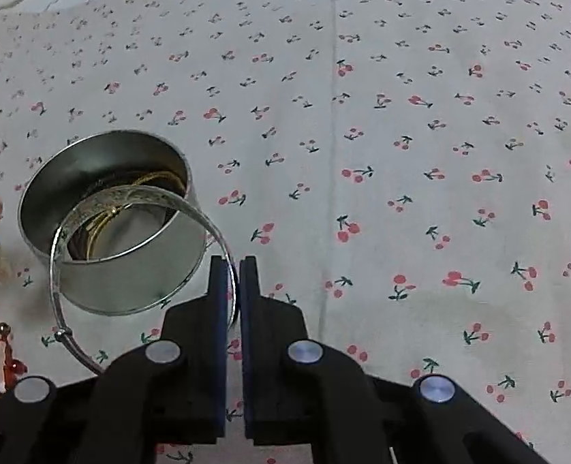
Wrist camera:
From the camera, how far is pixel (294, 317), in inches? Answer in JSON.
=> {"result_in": 3.8}
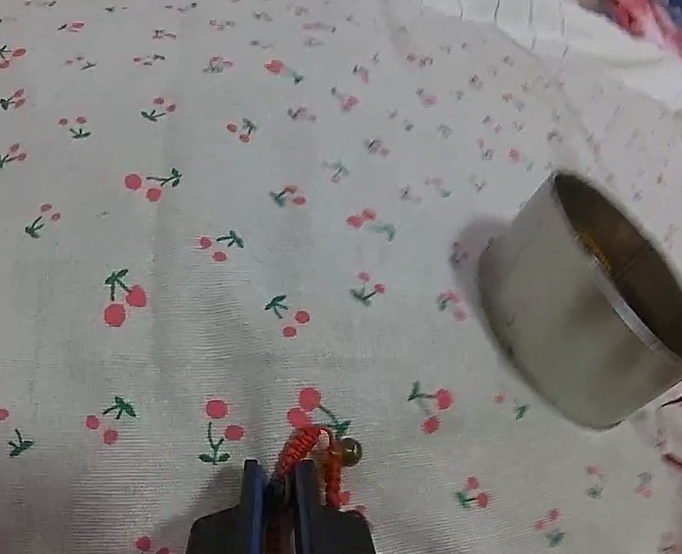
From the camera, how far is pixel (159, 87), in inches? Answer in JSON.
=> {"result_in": 6.8}
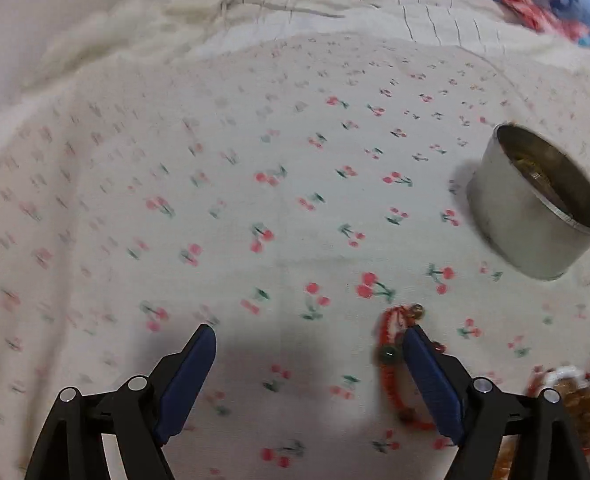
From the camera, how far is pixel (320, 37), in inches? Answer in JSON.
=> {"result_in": 13.1}
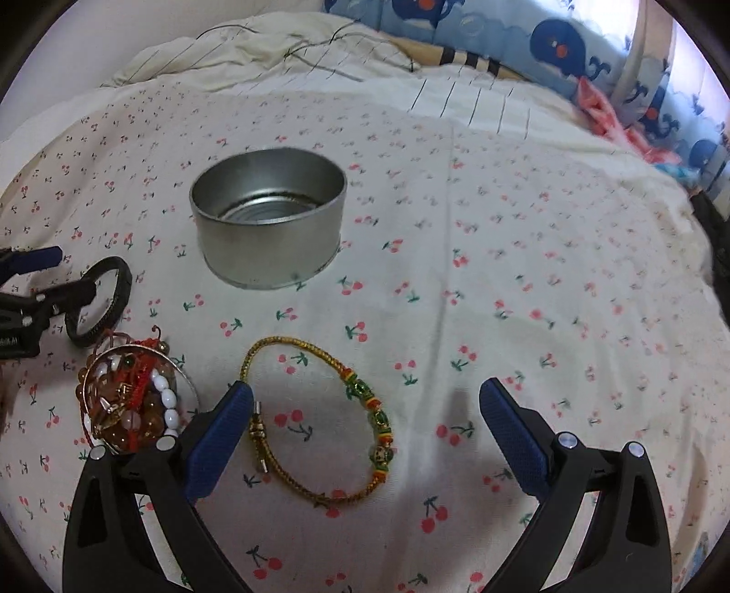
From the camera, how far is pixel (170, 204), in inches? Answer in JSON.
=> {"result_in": 7.6}
